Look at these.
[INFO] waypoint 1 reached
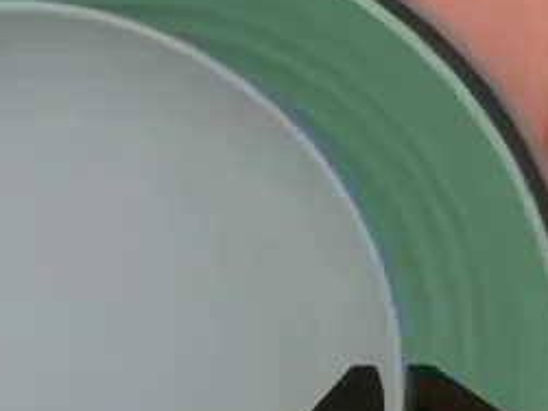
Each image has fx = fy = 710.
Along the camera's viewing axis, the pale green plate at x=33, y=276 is nine inches out.
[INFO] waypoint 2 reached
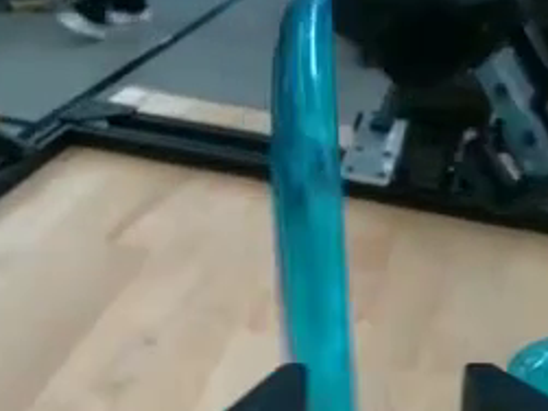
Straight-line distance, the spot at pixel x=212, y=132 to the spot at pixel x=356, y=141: six inches.
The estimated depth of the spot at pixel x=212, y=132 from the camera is thirty inches.
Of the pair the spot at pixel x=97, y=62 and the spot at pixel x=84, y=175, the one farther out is the spot at pixel x=97, y=62.
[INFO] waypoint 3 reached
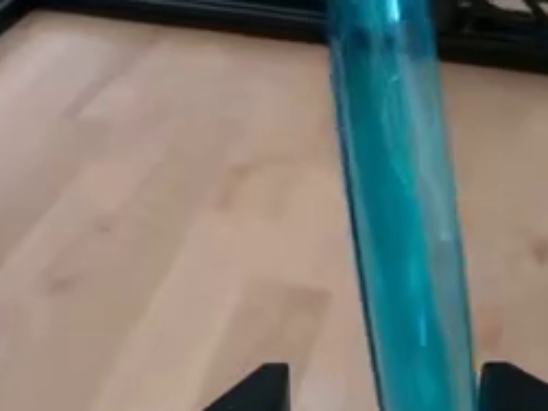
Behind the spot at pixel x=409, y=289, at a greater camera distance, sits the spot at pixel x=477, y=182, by fourteen inches.
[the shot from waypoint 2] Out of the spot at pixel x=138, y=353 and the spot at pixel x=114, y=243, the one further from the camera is the spot at pixel x=114, y=243.
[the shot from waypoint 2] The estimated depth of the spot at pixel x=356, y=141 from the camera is thirty inches.
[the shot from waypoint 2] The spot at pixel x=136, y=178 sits twenty-eight inches from the camera.
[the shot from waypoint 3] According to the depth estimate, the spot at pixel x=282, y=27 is twenty-five inches from the camera.
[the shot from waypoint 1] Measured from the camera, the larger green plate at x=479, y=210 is eight inches away.
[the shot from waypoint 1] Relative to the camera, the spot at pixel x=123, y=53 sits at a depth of eight inches.
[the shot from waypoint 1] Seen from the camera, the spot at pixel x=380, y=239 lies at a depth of eight inches.
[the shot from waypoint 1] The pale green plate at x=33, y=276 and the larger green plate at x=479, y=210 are five inches apart.
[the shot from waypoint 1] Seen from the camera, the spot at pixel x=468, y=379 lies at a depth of eight inches.
